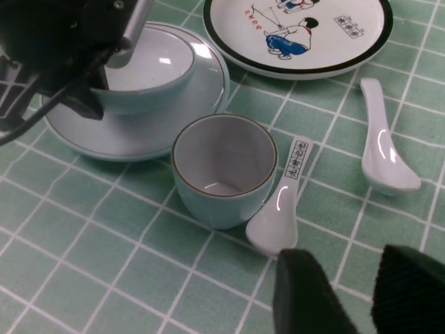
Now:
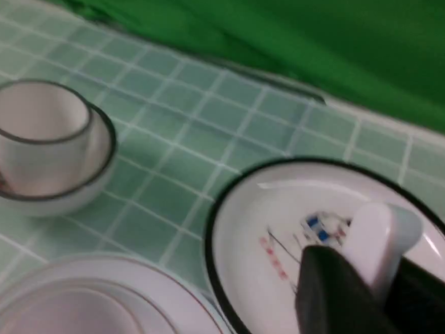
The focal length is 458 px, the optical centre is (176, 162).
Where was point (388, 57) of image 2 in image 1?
out of view
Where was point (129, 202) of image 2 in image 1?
[153, 1]
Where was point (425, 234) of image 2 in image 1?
out of view
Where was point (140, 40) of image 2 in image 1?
out of view
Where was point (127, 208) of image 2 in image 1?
[152, 4]
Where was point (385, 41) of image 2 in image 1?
out of view
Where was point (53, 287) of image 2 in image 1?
hidden
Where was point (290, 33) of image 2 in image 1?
out of view
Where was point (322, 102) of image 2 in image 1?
out of view
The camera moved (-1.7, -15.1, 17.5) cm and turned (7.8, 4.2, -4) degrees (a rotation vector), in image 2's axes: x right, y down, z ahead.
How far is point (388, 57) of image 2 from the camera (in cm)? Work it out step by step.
Match in image 1: out of view, so can't triangulate
Depth ≈ 43.6 cm
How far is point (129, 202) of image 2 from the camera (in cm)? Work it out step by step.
Match in image 1: (153, 1)
Lens distortion: small
Corrected for the turn = (153, 1) rotated by (-7.8, -4.2, 4) degrees = (129, 65)
Parallax in y = 65 - 202 = -137 px
Pixels from centre = 65 - 162 = -97 px
Depth = (focal length * move down - pixels from centre * move ahead) / parallax = (458 * (-15.1) - (-97) * 17.5) / (-137) = (-6915.8 - (-1697.5)) / (-137) = -5218.3 / (-137) = 38.1 cm
